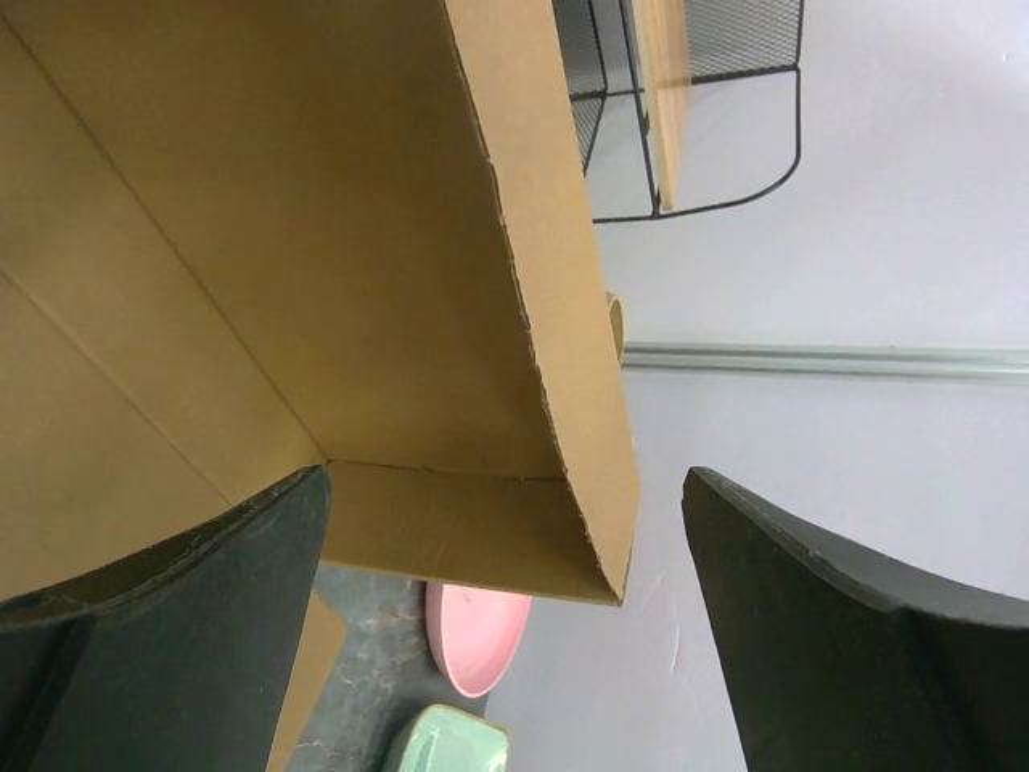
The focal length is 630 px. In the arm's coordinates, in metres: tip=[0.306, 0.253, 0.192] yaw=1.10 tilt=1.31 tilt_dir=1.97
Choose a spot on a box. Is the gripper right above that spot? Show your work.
Box: at (298, 242)
Where the gripper would land: (37, 443)
Gap right in the picture ≈ 0.049 m
Gap up in the picture ≈ 0.072 m
Picture right, in the arm's axes = (cos(yaw), sin(yaw)) = (cos(1.10), sin(1.10)) = (0.454, 0.891)
Picture up, in the arm's axes = (-sin(yaw), cos(yaw)) = (-0.891, 0.454)
Move = gap right × picture right + gap up × picture up = 0.049 × (0.454, 0.891) + 0.072 × (-0.891, 0.454) = (-0.042, 0.076) m
Target = tip + move = (0.306, 0.253) + (-0.042, 0.076) = (0.264, 0.329) m
Length of the move = √((-0.042)² + 0.076²) = 0.087 m
Lined up (within 0.02 m)? 0.087 ≥ 0.02, so no
